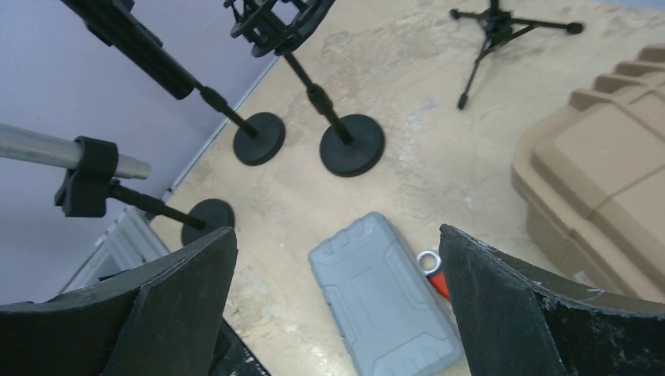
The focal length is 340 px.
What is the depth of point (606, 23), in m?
0.469
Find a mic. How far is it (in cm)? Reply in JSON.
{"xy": [277, 37], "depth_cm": 26.1}
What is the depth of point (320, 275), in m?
0.438
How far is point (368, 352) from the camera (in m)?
0.379
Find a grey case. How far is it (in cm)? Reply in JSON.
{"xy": [395, 330], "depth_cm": 37.7}
